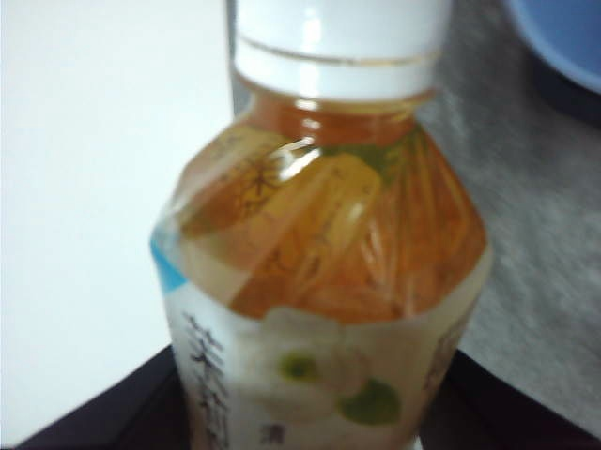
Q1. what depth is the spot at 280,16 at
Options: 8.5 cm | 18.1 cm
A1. 18.1 cm

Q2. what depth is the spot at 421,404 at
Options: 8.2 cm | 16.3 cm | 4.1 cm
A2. 8.2 cm

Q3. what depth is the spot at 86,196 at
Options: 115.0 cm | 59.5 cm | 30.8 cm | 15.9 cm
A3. 59.5 cm

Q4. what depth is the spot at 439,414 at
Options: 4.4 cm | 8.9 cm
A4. 8.9 cm

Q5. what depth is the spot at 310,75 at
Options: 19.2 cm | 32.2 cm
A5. 19.2 cm

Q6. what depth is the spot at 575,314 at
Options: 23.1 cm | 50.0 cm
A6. 23.1 cm

